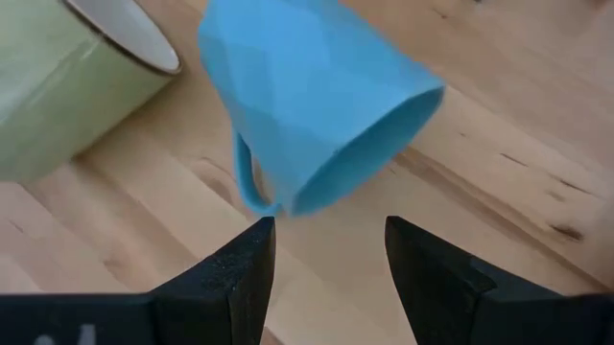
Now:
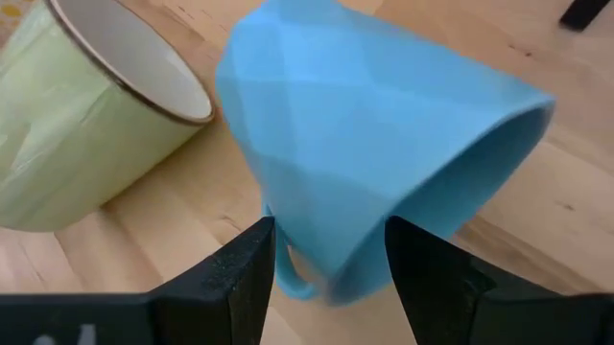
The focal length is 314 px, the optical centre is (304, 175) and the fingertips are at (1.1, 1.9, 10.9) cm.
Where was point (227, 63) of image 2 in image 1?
[211, 25]
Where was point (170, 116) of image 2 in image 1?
[147, 66]
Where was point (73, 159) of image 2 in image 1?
[58, 110]
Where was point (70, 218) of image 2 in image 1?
[48, 168]
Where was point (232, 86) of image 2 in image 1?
[217, 45]
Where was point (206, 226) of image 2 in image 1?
[186, 166]
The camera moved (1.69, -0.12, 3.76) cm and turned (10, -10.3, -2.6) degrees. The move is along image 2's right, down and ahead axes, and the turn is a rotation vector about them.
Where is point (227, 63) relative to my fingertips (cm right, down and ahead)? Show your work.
In image 1: (211, 25)
Lens distortion: small
Corrected for the turn = (211, 25) rotated by (-10, 10.3, 2.6) degrees = (279, 89)
Shift in x = 279 - 227 = 52 px
Pixels from centre = 279 - 304 = -25 px
Depth = (focal length * move right - pixels from centre * move ahead) / shift = (314 * 1.69 - (-25) * 3.76) / 52 = (530.66 - (-94)) / 52 = 624.66 / 52 = 12.0 cm
Right of the camera = (x - centre x) * depth / focal length = (227 - 304) * 12.0 / 314 = -2.9 cm
Down from the camera = (y - centre y) * depth / focal length = (63 - 175) * 12.0 / 314 = -4.3 cm
Offset = (right, down, depth) - fingertips = (-2.9, -4.3, 12.0) - (1.1, 1.9, 10.9) = (-4.0, -6.2, 1.1) cm
Between the fingers? no
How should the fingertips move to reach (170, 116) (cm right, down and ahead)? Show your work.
In image 1: (147, 66)
Lens distortion: small
Corrected for the turn = (147, 66) rotated by (-10, 10.3, 2.6) degrees = (221, 125)
Shift in x = 221 - 170 = 51 px
Pixels from centre = 221 - 304 = -83 px
Depth = (focal length * move right - pixels from centre * move ahead) / shift = (314 * 1.69 - (-83) * 3.76) / 51 = (530.66 - (-312.08)) / 51 = 842.74 / 51 = 16.5 cm
Right of the camera = (x - centre x) * depth / focal length = (170 - 304) * 16.5 / 314 = -7.0 cm
Down from the camera = (y - centre y) * depth / focal length = (116 - 175) * 16.5 / 314 = -3.1 cm
Offset = (right, down, depth) - fingertips = (-7.0, -3.1, 16.5) - (1.1, 1.9, 10.9) = (-8.1, -5.0, 5.6) cm
Between the fingers? no
